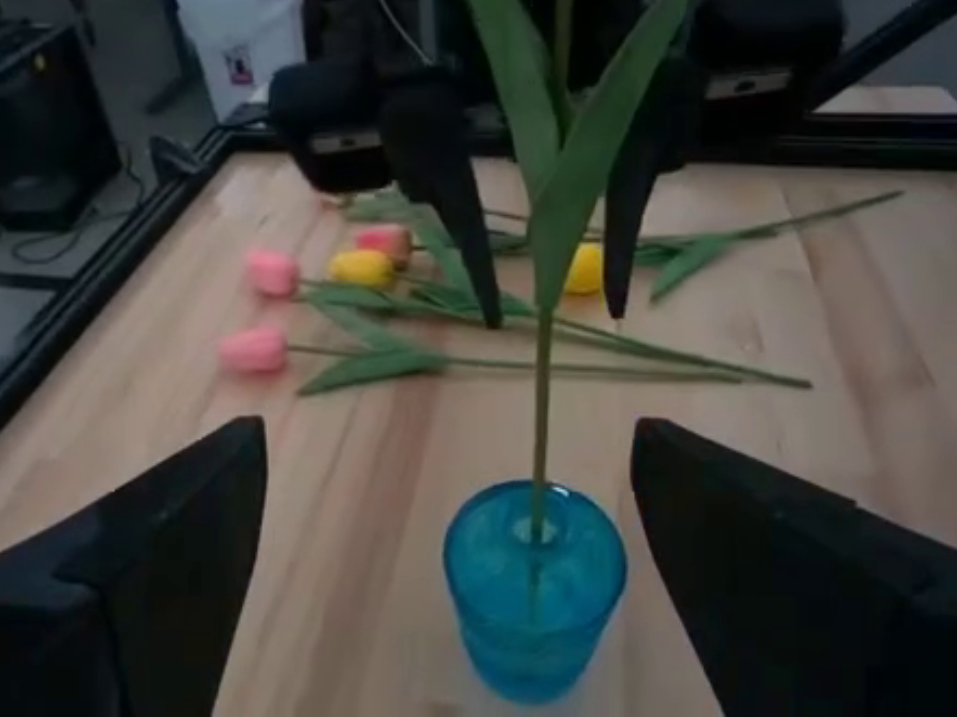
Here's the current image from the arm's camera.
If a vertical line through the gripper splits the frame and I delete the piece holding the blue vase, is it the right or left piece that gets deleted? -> Right.
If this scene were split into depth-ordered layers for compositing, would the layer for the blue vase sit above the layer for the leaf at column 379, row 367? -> Yes.
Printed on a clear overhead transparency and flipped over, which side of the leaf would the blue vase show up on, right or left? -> Left.
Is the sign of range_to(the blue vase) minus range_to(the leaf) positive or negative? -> Negative.
